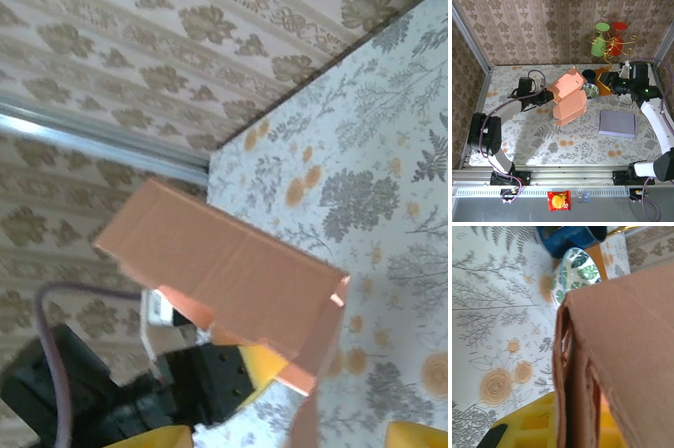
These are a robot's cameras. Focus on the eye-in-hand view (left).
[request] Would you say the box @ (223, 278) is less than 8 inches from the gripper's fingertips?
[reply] Yep.
